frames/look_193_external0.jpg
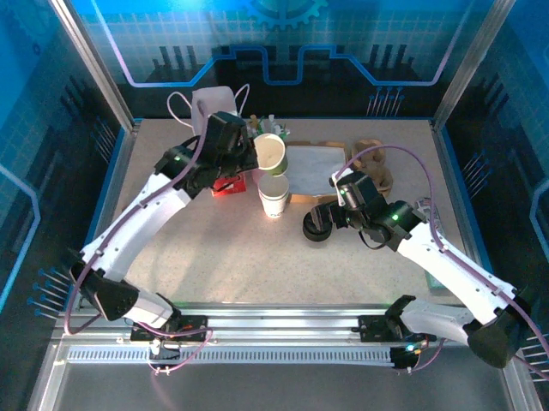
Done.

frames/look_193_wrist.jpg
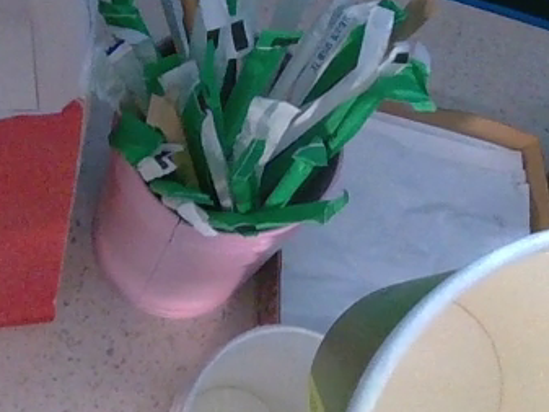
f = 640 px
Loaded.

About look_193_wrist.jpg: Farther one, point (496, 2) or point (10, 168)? Point (496, 2)
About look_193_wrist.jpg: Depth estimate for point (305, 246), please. 0.421 metres
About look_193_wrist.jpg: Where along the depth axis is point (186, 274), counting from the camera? 0.322 metres
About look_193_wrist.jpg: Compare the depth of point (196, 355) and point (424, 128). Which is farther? Point (424, 128)
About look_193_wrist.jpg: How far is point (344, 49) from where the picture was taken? 0.253 metres
